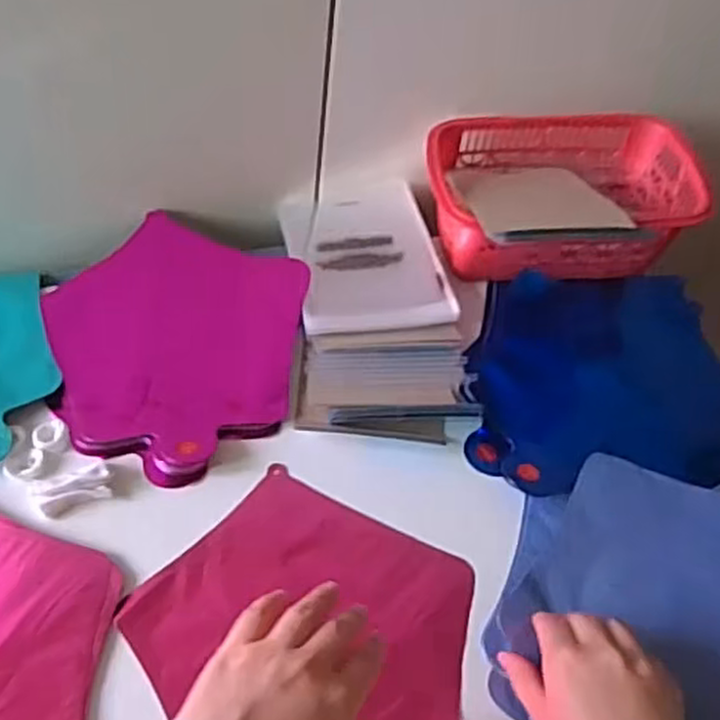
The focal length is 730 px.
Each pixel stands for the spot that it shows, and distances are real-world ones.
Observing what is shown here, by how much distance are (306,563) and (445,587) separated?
9.9cm

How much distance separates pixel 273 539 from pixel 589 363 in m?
0.320

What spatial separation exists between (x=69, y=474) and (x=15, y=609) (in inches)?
4.30

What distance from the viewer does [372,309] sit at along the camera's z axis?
2.134 ft

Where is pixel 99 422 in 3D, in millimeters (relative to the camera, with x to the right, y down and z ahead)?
(-205, 49, 550)

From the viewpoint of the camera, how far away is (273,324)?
2.074 ft

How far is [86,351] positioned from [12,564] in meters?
0.197

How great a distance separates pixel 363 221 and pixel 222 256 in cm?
13.9

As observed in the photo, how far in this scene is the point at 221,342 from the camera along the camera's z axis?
0.618 m

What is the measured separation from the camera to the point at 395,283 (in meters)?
0.674

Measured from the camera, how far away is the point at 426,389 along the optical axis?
0.607 m

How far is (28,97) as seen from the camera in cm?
71.7

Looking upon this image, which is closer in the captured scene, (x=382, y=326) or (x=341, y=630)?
(x=341, y=630)

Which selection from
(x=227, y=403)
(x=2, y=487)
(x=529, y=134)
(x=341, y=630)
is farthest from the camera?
(x=529, y=134)

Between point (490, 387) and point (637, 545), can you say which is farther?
point (490, 387)

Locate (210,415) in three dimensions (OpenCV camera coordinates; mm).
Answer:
(-120, 45, 569)

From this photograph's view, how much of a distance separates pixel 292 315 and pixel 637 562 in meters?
0.326

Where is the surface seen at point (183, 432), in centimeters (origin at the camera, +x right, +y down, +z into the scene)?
(-13.9, 5.7, 55.6)

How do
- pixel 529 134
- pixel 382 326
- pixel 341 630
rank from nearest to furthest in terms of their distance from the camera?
pixel 341 630 < pixel 382 326 < pixel 529 134

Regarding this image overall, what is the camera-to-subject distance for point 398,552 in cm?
52.4

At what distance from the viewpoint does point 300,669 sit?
328 mm

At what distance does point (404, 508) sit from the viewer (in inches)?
21.52
